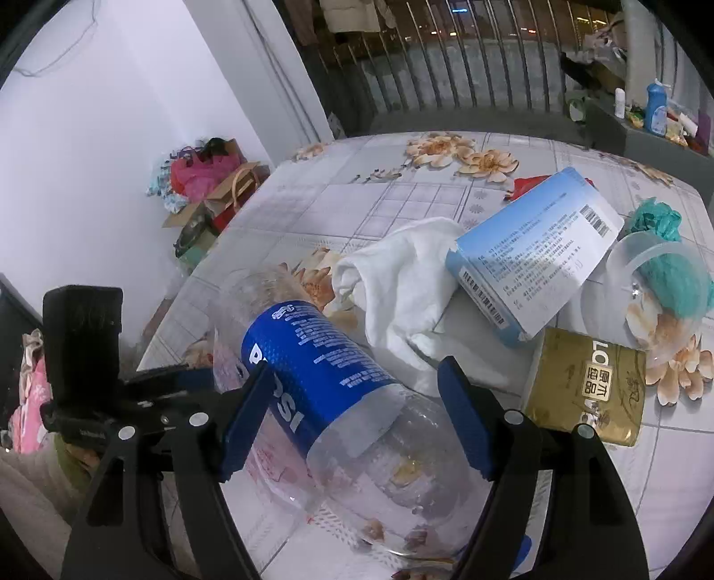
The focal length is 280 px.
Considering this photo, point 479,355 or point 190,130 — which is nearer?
point 479,355

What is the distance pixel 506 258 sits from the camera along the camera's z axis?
0.456 ft

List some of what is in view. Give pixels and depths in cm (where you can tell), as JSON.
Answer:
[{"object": "crumpled white cloth", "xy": [402, 277], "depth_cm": 16.4}, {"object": "red wrapper", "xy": [527, 185]}, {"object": "table", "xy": [357, 205], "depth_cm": 30.2}, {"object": "light blue box", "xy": [536, 259], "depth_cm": 13.6}, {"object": "clear plastic Pepsi bottle", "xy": [330, 393]}, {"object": "gold packet", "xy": [585, 388]}]

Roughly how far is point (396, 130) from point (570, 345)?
6.783 ft

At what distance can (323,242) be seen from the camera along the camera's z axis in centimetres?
28.2

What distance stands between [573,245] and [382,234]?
17.0 cm

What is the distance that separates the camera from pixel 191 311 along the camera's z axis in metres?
0.296

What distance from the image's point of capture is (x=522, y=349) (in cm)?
14.6

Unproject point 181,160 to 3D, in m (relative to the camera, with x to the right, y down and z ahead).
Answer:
(-0.842, -0.654, 1.030)

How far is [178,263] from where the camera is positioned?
1389 mm

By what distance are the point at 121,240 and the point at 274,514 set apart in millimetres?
1633

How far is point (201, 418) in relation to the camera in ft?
0.232

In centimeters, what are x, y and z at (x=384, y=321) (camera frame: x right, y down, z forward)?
(1.8, 1.6, 15.8)

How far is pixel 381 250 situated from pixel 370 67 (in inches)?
97.02

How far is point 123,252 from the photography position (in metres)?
1.118

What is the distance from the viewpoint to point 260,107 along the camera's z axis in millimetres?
1009

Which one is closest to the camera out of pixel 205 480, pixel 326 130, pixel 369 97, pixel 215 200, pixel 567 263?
pixel 205 480
